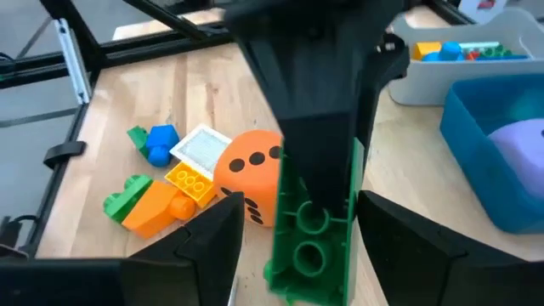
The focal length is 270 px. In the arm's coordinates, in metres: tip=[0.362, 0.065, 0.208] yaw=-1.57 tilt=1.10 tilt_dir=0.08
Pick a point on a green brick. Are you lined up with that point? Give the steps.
Green brick: at (314, 225)
Going straight down, the gripper lands at: (299, 200)
Error right in the picture ~ 0.005 m
Error up in the picture ~ -0.008 m
Picture right, in the arm's axes = (cos(yaw), sin(yaw)) = (cos(-1.57), sin(-1.57)) = (0.001, -1.000)
Picture up, in the arm's axes = (-sin(yaw), cos(yaw)) = (1.000, 0.001)
Move = error right * picture right + error up * picture up = 0.005 * (0.001, -1.000) + (-0.008) * (1.000, 0.001) = (-0.008, -0.005) m
Target = tip + move = (0.362, 0.065) + (-0.008, -0.005) = (0.354, 0.060) m
Distance to move = sqrt((-0.008)**2 + (-0.005)**2) = 0.009 m
Lined up (within 0.02 m)? 0.009 < 0.02, so yes
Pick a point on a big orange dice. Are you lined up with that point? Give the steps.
Big orange dice: at (252, 172)
Going straight down, the gripper lands at: (299, 200)
Error right in the picture ~ -0.050 m
Error up in the picture ~ 0.110 m
Picture right, in the arm's axes = (cos(yaw), sin(yaw)) = (cos(-1.57), sin(-1.57)) = (0.001, -1.000)
Picture up, in the arm's axes = (-sin(yaw), cos(yaw)) = (1.000, 0.001)
Move = error right * picture right + error up * picture up = -0.050 * (0.001, -1.000) + 0.110 * (1.000, 0.001) = (0.110, 0.050) m
Target = tip + move = (0.362, 0.065) + (0.110, 0.050) = (0.472, 0.115) m
Distance to move = sqrt(0.110**2 + 0.050**2) = 0.121 m
Lined up (within 0.02 m)? 0.121 >= 0.02, so no
